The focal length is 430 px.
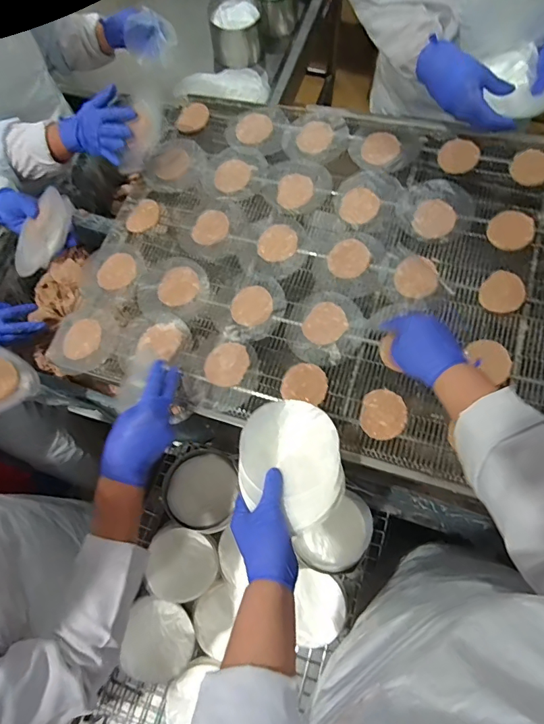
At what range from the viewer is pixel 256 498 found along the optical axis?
507 mm

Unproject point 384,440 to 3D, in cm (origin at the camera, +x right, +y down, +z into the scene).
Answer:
(15.8, 11.1, 59.9)

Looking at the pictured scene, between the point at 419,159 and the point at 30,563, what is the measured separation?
0.898 m

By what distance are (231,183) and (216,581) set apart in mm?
739

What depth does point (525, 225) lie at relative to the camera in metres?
0.687

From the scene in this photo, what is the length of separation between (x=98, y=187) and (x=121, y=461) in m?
0.809

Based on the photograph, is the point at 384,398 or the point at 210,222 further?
the point at 210,222

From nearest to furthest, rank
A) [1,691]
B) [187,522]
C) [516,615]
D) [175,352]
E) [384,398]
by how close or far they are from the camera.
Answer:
[516,615] < [1,691] < [384,398] < [175,352] < [187,522]

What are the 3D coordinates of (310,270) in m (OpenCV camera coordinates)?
(0.063, -0.149, 0.710)

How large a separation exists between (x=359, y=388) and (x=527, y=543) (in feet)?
1.023

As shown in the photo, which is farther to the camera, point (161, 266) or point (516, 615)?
point (161, 266)

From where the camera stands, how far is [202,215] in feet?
2.570

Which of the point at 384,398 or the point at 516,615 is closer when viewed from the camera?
the point at 516,615

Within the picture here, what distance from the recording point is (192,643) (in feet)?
2.491

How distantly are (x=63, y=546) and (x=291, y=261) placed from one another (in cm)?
60.5

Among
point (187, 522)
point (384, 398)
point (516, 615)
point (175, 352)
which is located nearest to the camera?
point (516, 615)

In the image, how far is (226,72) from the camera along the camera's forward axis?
121.3 cm

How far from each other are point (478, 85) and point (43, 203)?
723 mm

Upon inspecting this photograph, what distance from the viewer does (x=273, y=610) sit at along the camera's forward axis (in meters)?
0.413

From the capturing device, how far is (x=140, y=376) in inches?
23.87

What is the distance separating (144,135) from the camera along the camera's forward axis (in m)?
0.762

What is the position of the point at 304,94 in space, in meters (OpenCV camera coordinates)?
(0.158, -1.270, 2.085)

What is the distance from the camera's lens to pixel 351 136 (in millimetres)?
810
